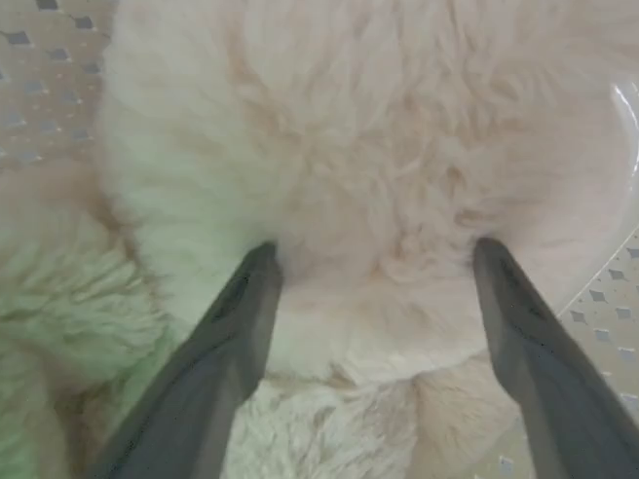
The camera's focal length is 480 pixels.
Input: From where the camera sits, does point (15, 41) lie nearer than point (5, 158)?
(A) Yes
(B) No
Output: (A) Yes
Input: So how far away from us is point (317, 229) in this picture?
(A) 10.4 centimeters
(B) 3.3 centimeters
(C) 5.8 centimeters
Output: (A) 10.4 centimeters
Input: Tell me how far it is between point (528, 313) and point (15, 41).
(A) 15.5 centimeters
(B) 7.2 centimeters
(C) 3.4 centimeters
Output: (A) 15.5 centimeters
